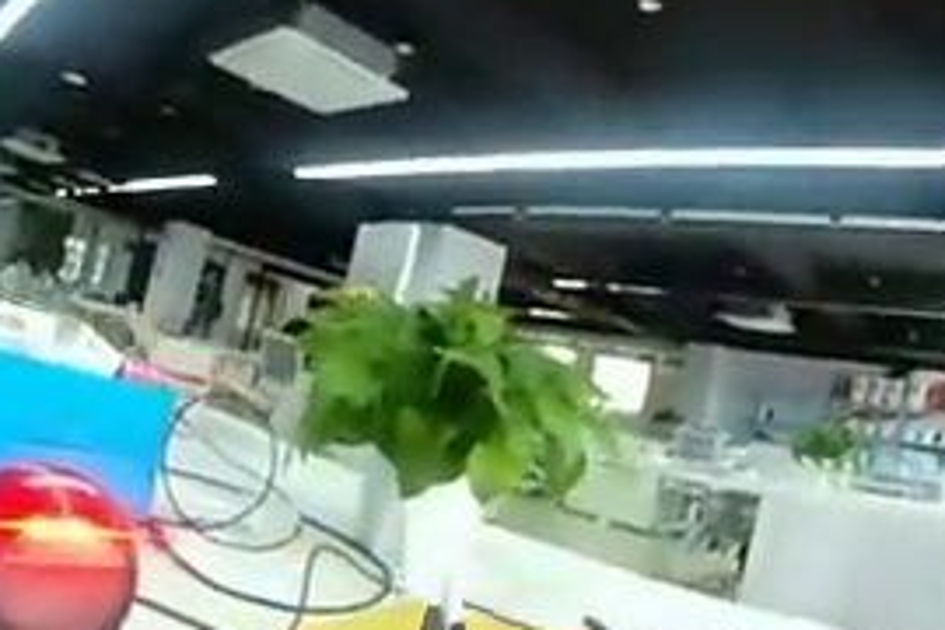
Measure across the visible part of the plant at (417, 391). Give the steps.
Real size: about 30.6 cm
Opposite edges: (311, 387), (601, 398)
Size in pixels = sqrt((601 - 311)^2 + (398 - 387)^2) = 290 px
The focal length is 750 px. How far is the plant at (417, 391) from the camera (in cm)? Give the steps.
Distance from the camera = focal length * real size / size in pixels = 750 * 30.6 / 290 = 79.1 cm
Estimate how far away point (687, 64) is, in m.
3.418
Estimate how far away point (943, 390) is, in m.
4.493
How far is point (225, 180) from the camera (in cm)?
550.0
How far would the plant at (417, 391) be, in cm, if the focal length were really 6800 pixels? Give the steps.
Distance from the camera = focal length * real size / size in pixels = 6800 * 30.6 / 290 = 717.5 cm
